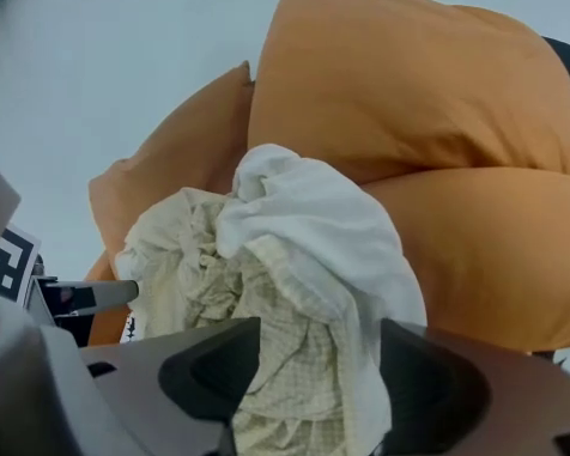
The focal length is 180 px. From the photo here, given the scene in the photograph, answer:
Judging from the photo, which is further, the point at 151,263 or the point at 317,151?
the point at 151,263

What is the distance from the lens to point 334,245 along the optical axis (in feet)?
0.303

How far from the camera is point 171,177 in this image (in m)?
0.286

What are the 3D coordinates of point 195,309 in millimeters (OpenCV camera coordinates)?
(-107, 94, 196)

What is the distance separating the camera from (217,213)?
0.713 ft

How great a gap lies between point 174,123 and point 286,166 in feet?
0.950

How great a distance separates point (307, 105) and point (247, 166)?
0.247 ft

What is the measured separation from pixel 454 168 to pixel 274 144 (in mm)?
157

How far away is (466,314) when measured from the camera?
2.48 inches

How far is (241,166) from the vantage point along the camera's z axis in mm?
172

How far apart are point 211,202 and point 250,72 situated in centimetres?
28.2

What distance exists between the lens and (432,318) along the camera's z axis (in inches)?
2.99

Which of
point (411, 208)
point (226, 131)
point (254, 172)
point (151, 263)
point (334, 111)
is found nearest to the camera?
point (411, 208)

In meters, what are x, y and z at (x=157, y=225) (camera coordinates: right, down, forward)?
(-0.194, -0.004, 0.254)

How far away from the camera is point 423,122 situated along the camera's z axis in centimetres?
9.8

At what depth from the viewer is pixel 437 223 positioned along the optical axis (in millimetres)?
85

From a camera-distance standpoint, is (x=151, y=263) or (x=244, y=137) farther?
(x=244, y=137)

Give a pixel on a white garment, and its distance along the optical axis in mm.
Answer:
[313,225], 100 mm
